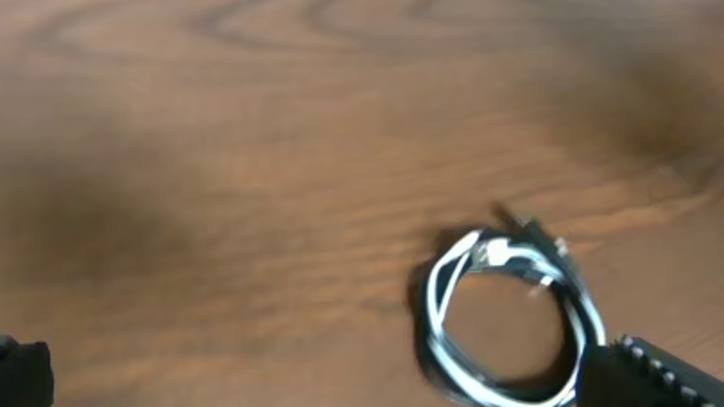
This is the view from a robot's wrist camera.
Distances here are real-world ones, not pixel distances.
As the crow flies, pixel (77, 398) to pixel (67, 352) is 2.5 cm.
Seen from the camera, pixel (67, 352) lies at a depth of 29.7 cm.
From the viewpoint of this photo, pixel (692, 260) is 48.1 cm away.
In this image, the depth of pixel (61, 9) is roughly 39.4 cm.
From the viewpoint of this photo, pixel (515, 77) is 51.8 cm away.
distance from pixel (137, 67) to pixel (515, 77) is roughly 31.8 cm
